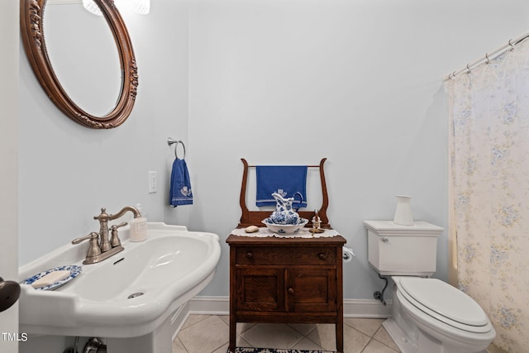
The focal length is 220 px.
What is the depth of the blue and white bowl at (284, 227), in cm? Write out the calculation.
Opposite edges: (262, 222), (307, 222)
Actual size ≈ 30.0 cm
Size in pixels = 307 − 262 = 45 px
Distance = focal length × actual size ÷ size in pixels = 220 × 30.0 ÷ 45 = 146.7 cm
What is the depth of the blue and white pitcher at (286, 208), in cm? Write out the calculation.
Opposite edges: (279, 193), (279, 224)
Actual size ≈ 21.2 cm
Size in pixels = 224 − 193 = 31 px
Distance = focal length × actual size ÷ size in pixels = 220 × 21.2 ÷ 31 = 150.5 cm
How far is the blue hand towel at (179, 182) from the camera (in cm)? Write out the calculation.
Opposite edges: (181, 158), (181, 205)
Actual size ≈ 31.7 cm
Size in pixels = 205 − 158 = 47 px
Distance = focal length × actual size ÷ size in pixels = 220 × 31.7 ÷ 47 = 148.4 cm
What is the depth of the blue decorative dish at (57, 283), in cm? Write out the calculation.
Opposite edges: (24, 284), (80, 266)
Actual size ≈ 16.8 cm
Size in pixels = √((80 − 24)² + (284 − 266)²) = 59 px
Distance = focal length × actual size ÷ size in pixels = 220 × 16.8 ÷ 59 = 62.6 cm
